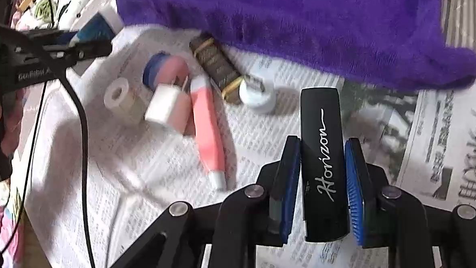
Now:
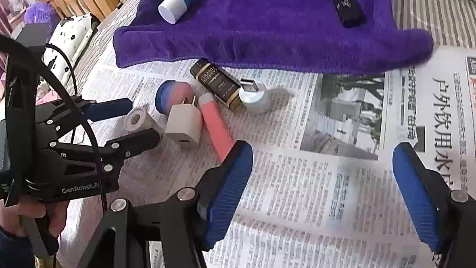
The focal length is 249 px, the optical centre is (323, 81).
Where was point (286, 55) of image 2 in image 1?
[304, 48]
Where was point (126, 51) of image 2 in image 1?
[126, 9]
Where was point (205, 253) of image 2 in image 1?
hidden
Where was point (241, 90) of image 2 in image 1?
[244, 84]
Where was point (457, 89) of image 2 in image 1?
out of view
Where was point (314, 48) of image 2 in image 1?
[341, 47]
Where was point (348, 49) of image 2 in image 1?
[383, 57]
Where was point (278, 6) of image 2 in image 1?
out of view
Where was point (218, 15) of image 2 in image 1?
out of view
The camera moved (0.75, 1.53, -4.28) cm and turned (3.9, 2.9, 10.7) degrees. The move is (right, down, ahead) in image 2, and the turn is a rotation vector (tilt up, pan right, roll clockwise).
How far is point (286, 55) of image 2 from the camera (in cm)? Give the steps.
Match in image 1: (304, 48)
Lens distortion: small
Corrected for the turn = (304, 48) rotated by (-3.9, -2.9, -10.7) degrees = (287, 70)
Shift in y = 70 − 55 = 15 px
Pixels from centre = 70 − 81 = -11 px
Depth = (focal length × move down − pixels from centre × move ahead) ÷ shift = (249 × 1.53 − (-11) × (-4.28)) ÷ 15 = (380.97 − 47.08) ÷ 15 = 333.89 ÷ 15 = 22.3 cm
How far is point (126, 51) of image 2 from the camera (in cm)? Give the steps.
Match in image 1: (126, 9)
Lens distortion: too large to triangulate
Depth by eye ≈ 25.5 cm
